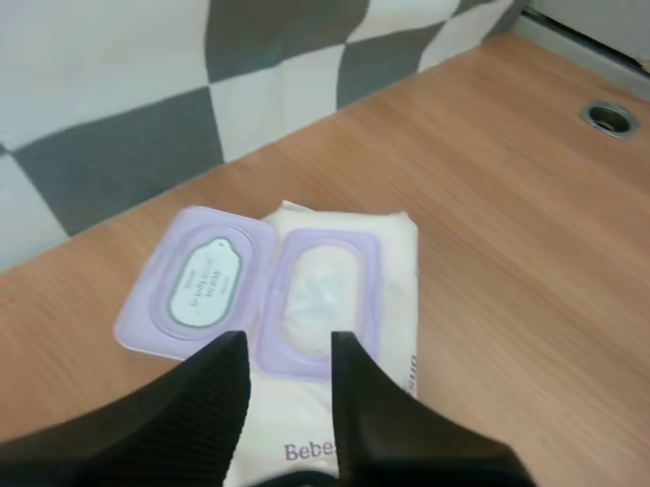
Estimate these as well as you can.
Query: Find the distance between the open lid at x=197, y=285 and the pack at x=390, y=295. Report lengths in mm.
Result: 118
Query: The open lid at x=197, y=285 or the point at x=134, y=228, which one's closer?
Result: open lid at x=197, y=285
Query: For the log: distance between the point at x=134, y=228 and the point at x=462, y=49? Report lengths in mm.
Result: 528
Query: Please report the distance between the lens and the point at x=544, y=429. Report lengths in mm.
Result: 290
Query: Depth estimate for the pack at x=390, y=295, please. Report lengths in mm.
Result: 246
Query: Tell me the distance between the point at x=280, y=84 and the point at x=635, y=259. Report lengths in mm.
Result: 399
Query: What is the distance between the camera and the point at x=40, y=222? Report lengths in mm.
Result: 310
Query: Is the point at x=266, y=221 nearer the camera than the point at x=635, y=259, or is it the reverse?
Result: point at x=266, y=221
